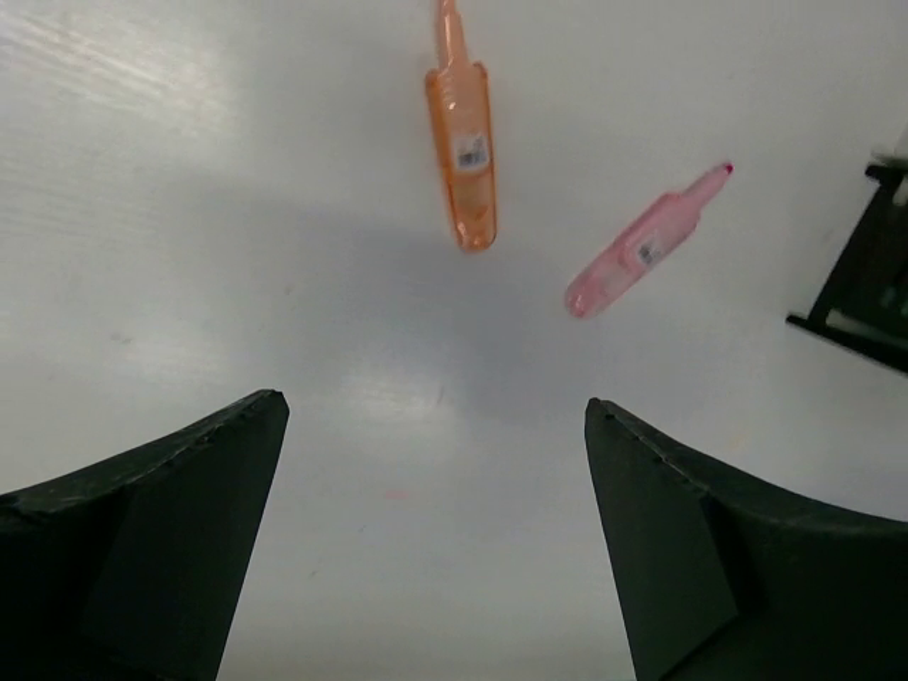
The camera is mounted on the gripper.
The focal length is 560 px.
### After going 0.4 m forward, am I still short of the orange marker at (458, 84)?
Nope

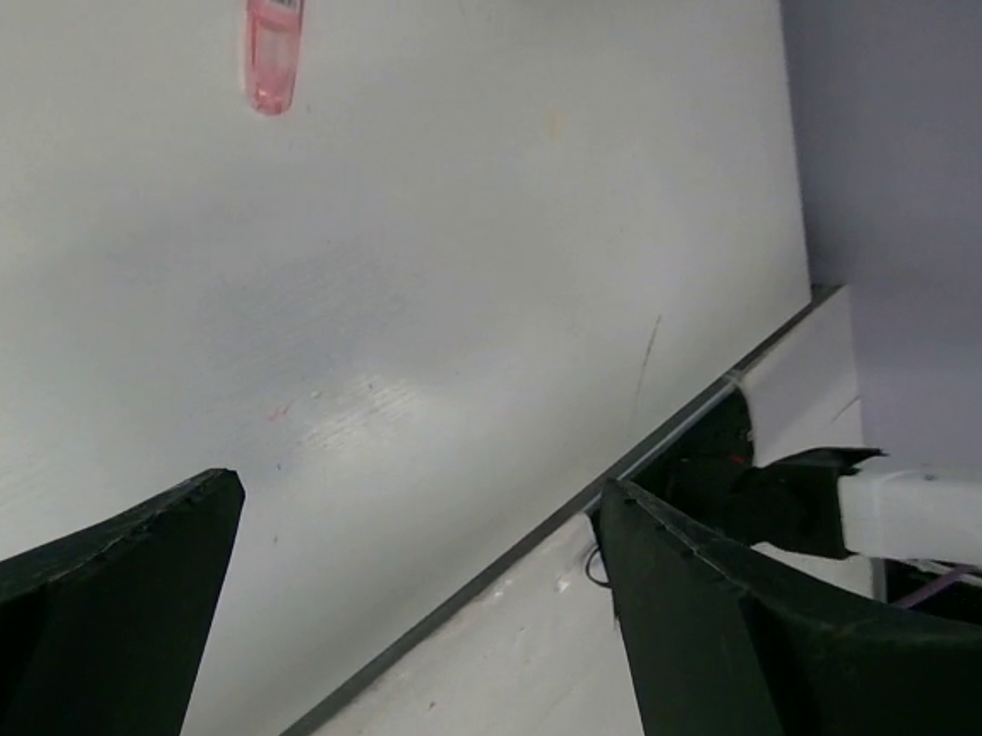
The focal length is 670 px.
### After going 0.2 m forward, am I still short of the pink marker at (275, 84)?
Yep

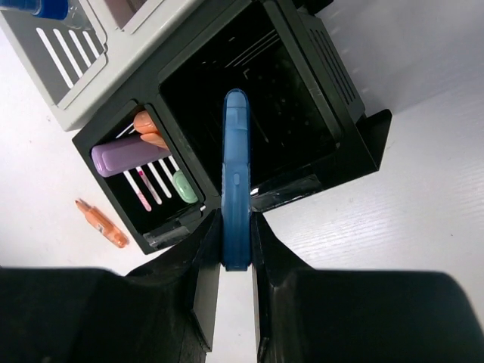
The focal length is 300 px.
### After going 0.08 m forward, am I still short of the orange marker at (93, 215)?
Yep

